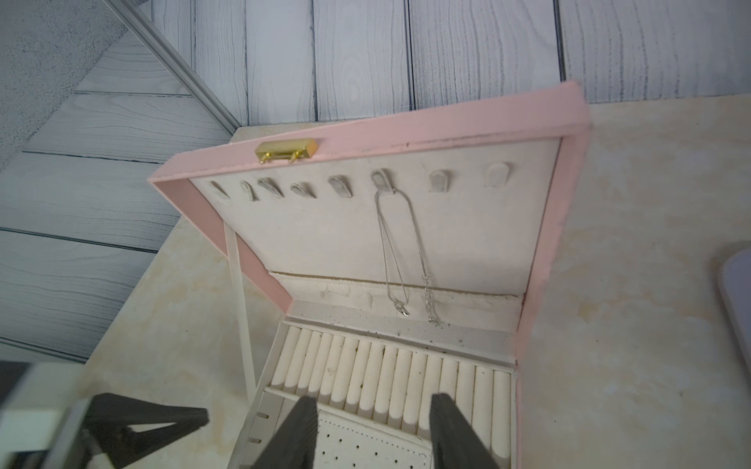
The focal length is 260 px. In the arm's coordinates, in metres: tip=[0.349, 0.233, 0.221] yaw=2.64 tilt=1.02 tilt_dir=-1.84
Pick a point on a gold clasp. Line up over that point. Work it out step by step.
Gold clasp: at (298, 149)
Spot straight below the gripper: (444, 403)
Gap right in the picture ≈ -0.029 m
Gap up in the picture ≈ 0.099 m
Picture right, in the arm's axes = (cos(yaw), sin(yaw)) = (cos(2.64), sin(2.64)) = (-0.877, 0.481)
Picture up, in the arm's axes = (-sin(yaw), cos(yaw)) = (-0.481, -0.877)
Move = gap right × picture right + gap up × picture up = -0.029 × (-0.877, 0.481) + 0.099 × (-0.481, -0.877) = (-0.022, -0.101) m
New position = tip + move = (0.349, 0.233) + (-0.022, -0.101) = (0.327, 0.132) m
Distance to move = √((-0.022)² + (-0.101)²) = 0.103 m
Lined up before the move (within 0.02 m)? 0.103 ≥ 0.02, so no
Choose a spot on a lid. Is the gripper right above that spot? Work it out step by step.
Lid: at (481, 162)
Spot straight below the gripper: (444, 403)
Gap right in the picture ≈ 0.052 m
Gap up in the picture ≈ 0.084 m
Picture right, in the arm's axes = (cos(yaw), sin(yaw)) = (cos(2.64), sin(2.64)) = (-0.877, 0.481)
Picture up, in the arm's axes = (-sin(yaw), cos(yaw)) = (-0.481, -0.877)
Move = gap right × picture right + gap up × picture up = 0.052 × (-0.877, 0.481) + 0.084 × (-0.481, -0.877) = (-0.086, -0.049) m
New position = tip + move = (0.349, 0.233) + (-0.086, -0.049) = (0.263, 0.184) m
Distance to move = √((-0.086)² + (-0.049)²) = 0.099 m
Lined up (within 0.02 m)? 0.099 ≥ 0.02, so no
